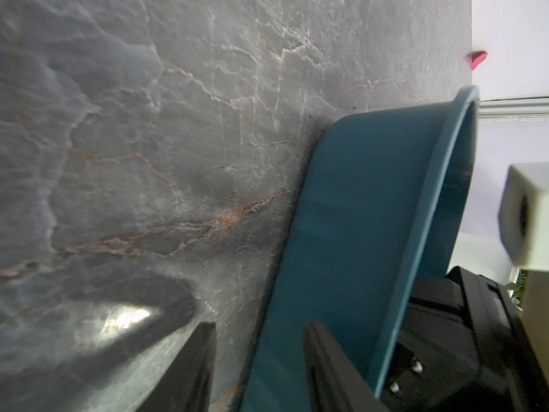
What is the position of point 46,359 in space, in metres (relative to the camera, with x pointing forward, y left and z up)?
(0.063, 0.068, -0.043)

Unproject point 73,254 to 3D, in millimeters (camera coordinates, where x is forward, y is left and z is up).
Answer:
(63, 59, -13)

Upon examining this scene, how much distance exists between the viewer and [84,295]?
0.222 feet

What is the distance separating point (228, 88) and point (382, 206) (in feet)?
0.244

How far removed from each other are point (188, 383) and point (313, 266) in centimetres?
6.6

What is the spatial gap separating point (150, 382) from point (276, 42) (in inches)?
5.76

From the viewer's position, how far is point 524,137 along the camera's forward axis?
627 millimetres

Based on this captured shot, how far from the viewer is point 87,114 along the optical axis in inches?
2.34

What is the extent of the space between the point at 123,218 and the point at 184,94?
0.044 meters

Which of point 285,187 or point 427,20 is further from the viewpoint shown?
point 427,20

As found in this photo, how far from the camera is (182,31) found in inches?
2.89

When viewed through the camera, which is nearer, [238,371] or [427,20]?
[238,371]

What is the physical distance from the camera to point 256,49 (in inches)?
3.79

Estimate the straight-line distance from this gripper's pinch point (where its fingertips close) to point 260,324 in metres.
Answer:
0.048

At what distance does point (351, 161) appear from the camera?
109 mm

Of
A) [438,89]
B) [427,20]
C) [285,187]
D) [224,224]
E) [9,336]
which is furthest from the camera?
[438,89]

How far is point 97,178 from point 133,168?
0.033 ft

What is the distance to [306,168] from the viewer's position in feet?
0.463

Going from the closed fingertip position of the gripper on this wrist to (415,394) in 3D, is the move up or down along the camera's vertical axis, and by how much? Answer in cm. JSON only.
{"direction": "down", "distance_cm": 3.0}

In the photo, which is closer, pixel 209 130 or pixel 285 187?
pixel 209 130

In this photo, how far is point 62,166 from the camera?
0.058 meters

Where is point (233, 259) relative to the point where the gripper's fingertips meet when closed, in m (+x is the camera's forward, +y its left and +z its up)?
(0.017, 0.013, 0.025)

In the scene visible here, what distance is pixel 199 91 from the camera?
0.268 ft

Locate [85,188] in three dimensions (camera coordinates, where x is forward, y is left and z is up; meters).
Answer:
(0.062, 0.055, 0.005)

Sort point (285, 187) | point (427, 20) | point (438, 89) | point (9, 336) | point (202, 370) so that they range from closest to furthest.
1. point (9, 336)
2. point (202, 370)
3. point (285, 187)
4. point (427, 20)
5. point (438, 89)

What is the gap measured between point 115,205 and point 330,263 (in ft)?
0.281

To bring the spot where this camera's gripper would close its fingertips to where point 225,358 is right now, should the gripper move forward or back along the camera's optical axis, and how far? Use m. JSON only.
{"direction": "forward", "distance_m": 0.027}
